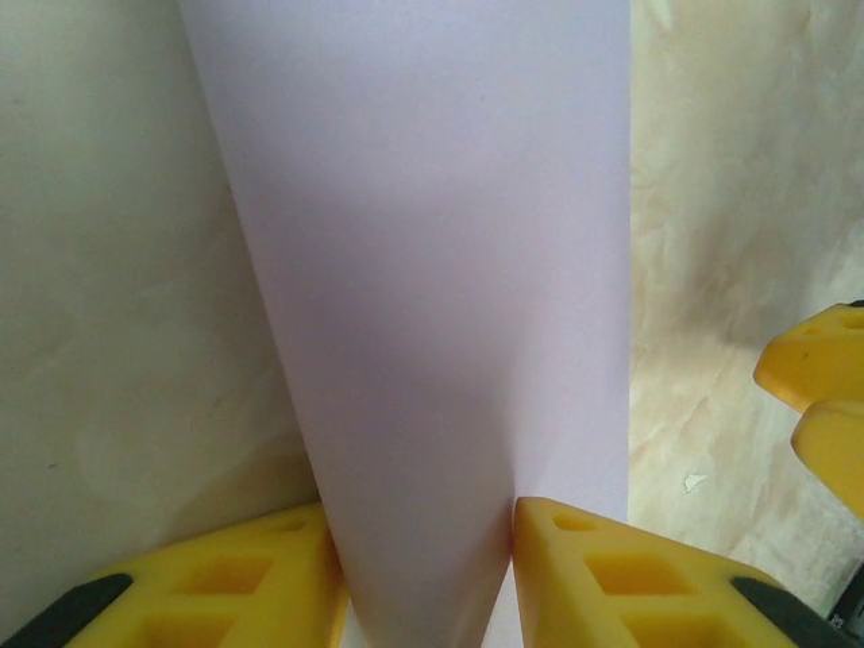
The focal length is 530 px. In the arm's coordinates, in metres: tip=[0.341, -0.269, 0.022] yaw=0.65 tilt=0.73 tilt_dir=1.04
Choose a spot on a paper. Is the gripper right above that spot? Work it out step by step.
Paper: at (427, 154)
Where the gripper would land: (427, 522)
Error right in the image ~ -0.001 m
Error up in the image ~ 0.063 m
Image right, in the arm's axes = (cos(yaw), sin(yaw)) = (cos(0.65), sin(0.65)) = (0.796, 0.605)
Image up, in the arm's axes = (-sin(yaw), cos(yaw)) = (-0.605, 0.796)
Move = error right * image right + error up * image up = -0.001 * (0.796, 0.605) + 0.063 * (-0.605, 0.796) = (-0.039, 0.050) m
New position = tip + move = (0.341, -0.269) + (-0.039, 0.050) = (0.302, -0.219) m
Distance to move = sqrt((-0.039)**2 + 0.050**2) = 0.063 m
Lined up (within 0.02 m)? 0.063 >= 0.02, so no
